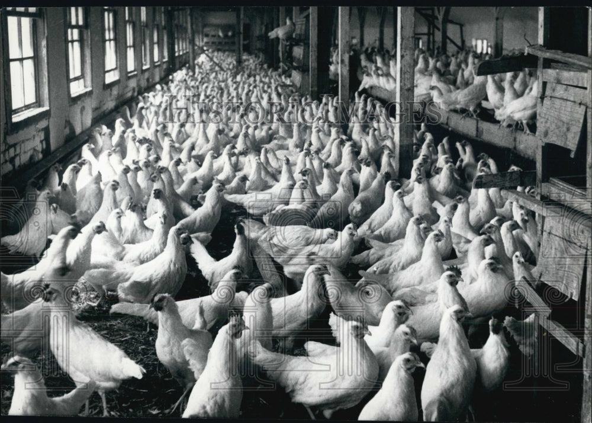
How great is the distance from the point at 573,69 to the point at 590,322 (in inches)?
50.9

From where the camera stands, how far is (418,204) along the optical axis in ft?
17.7

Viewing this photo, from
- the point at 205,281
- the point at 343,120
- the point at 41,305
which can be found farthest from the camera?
the point at 343,120

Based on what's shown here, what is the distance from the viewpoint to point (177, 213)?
5418mm

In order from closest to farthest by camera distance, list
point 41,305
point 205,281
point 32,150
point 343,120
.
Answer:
1. point 41,305
2. point 205,281
3. point 32,150
4. point 343,120

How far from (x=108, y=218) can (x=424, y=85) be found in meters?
5.77

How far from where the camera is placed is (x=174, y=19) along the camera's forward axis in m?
11.6

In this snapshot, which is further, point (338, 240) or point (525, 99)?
point (525, 99)

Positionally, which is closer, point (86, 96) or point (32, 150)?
point (32, 150)

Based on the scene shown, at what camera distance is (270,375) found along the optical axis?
11.7 feet

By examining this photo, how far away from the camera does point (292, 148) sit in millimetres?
6715

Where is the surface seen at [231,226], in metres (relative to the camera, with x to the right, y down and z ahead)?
(-0.51, 0.12, 5.31)

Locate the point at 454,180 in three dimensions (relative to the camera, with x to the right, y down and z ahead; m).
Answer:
(1.41, -0.27, 5.93)

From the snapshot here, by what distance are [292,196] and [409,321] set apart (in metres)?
1.78

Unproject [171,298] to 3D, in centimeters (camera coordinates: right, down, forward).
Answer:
(-67, 46, 358)

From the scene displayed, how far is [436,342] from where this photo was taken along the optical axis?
3844mm

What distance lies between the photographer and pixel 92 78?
762cm

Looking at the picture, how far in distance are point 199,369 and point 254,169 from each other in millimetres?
2734

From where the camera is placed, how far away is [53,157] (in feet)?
19.9

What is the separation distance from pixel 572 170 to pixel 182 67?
7.61 m

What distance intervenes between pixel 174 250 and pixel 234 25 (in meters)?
5.82

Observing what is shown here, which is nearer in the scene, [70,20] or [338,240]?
[338,240]

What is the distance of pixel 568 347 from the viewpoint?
3.36 meters
